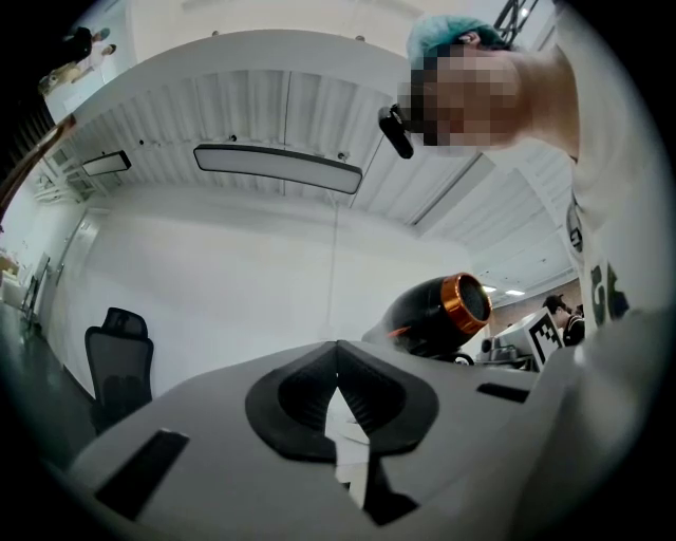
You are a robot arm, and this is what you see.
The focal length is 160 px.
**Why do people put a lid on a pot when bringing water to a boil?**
A lid traps heat and steam, so the water boils sooner.

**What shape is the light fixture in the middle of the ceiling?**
It is a long, narrow rectangle that looks slightly curved through the lens.

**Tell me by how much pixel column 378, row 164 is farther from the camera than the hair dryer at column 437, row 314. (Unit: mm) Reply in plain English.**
The gap is 1020 mm.

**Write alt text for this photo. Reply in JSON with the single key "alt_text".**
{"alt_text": "Fisheye view over a gripper's dark jaws, with a person in a teal hair cover leaning in and an office chair by a white wall."}

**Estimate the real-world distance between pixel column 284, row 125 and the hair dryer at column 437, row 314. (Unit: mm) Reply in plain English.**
I get 1400 mm.

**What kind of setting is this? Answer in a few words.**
An indoor room with white walls

